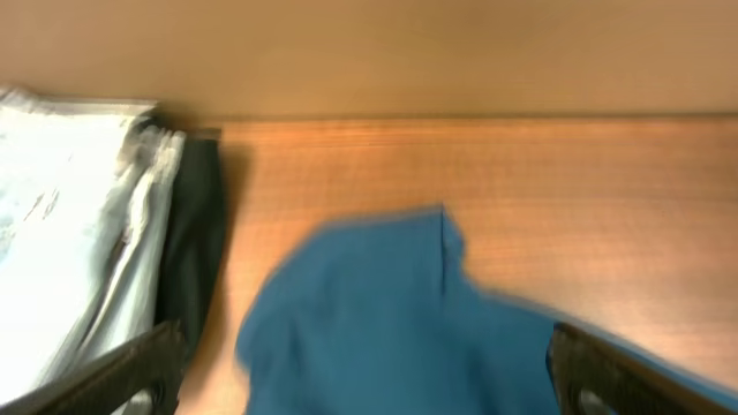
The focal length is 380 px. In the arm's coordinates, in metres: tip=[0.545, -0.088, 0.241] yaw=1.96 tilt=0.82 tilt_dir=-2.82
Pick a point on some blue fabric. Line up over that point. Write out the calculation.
Blue fabric: pixel (375, 338)
Going straight down, the gripper lands at: (345, 347)
Error right in the picture ≈ 0.027 m
Error up in the picture ≈ 0.007 m
Picture right, in the arm's axes = (cos(yaw), sin(yaw)) = (cos(1.96), sin(1.96)) = (-0.379, 0.925)
Picture up, in the arm's axes = (-sin(yaw), cos(yaw)) = (-0.925, -0.379)
Move = error right × picture right + error up × picture up = 0.027 × (-0.379, 0.925) + 0.007 × (-0.925, -0.379) = (-0.017, 0.022) m
New position = tip + move = (0.545, -0.088) + (-0.017, 0.022) = (0.528, -0.066) m
Distance to move = √((-0.017)² + 0.022²) = 0.028 m
Lined up already (within 0.02 m)? 0.028 ≥ 0.02, so no
